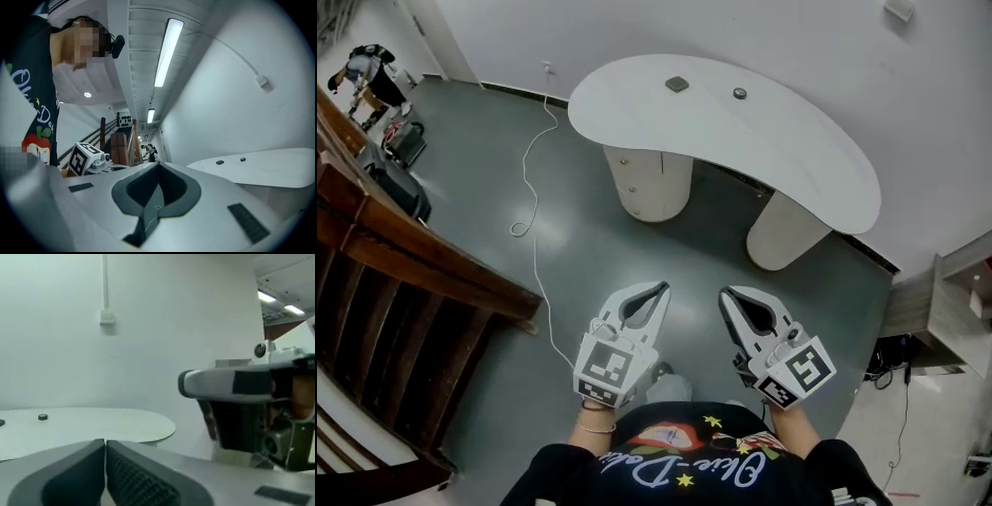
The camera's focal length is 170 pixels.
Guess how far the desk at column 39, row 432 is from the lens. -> The z-distance from the camera to the desk at column 39, row 432 is 590 mm.
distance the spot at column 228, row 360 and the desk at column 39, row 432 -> As the crow flies, the spot at column 228, row 360 to the desk at column 39, row 432 is 1485 mm.
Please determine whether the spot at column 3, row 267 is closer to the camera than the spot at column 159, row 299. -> yes
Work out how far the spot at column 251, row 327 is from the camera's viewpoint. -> The estimated depth of the spot at column 251, row 327 from the camera is 1908 mm.
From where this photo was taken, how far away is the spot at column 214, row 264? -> The photo places the spot at column 214, row 264 at a depth of 1557 mm.
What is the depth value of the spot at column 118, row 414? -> The range from the camera to the spot at column 118, row 414 is 931 mm.
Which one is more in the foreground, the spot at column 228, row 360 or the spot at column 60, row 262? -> Looking at the spot at column 228, row 360 and the spot at column 60, row 262, the camera sits closer to the spot at column 60, row 262.
